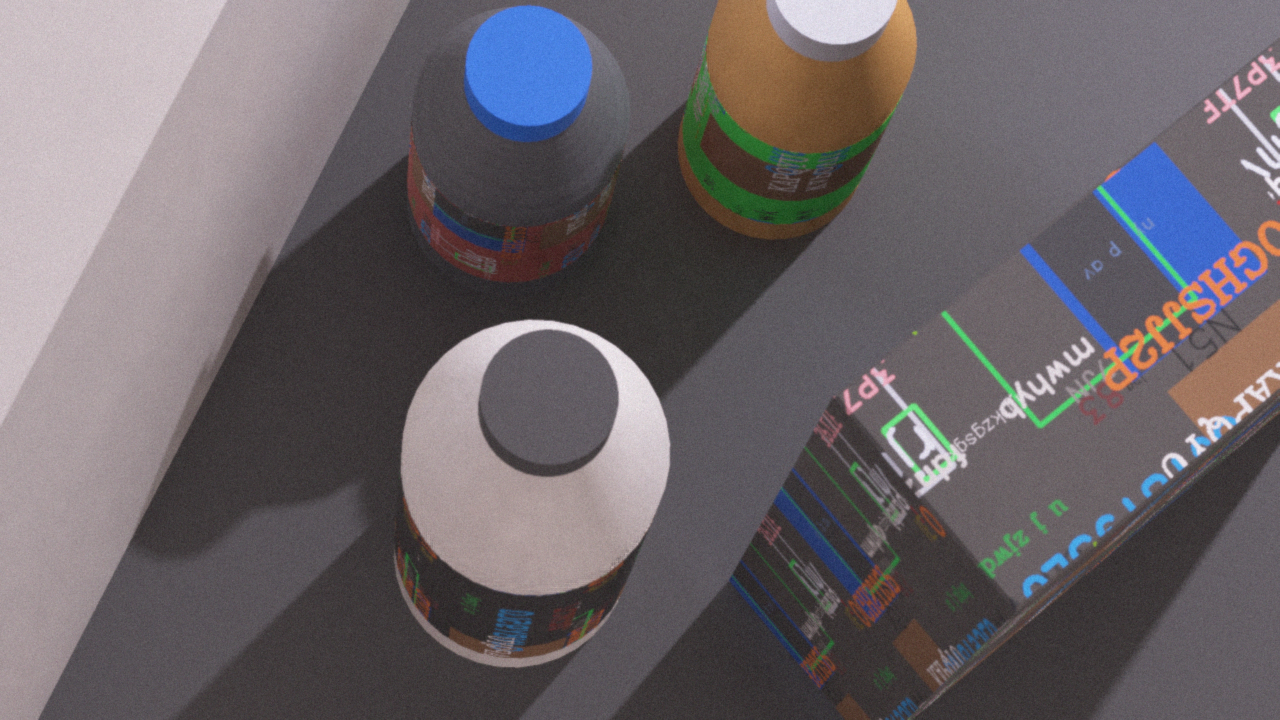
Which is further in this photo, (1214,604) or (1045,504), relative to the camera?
(1214,604)

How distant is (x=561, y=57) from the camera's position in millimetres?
888

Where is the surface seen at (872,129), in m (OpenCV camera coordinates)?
(0.057, -0.057, 0.921)

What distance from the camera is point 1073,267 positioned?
2.570 ft

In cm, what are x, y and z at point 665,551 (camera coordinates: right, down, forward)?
(0.7, 5.0, 97.7)

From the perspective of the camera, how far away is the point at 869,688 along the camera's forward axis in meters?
0.922

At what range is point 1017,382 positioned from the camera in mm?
776

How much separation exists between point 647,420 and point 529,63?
0.097m

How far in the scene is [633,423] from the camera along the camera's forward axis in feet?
2.752

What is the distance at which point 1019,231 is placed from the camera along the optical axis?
3.299ft

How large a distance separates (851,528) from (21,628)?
194 millimetres

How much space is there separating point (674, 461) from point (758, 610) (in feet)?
0.151

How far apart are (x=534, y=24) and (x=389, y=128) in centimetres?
11.8

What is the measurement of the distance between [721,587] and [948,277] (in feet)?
0.345

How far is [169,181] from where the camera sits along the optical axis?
0.780 meters

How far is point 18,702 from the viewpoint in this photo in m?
0.908

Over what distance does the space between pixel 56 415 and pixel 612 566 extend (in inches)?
5.82

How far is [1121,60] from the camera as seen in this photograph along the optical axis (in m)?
1.020

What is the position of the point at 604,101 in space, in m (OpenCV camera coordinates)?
(-0.009, -0.063, 0.910)
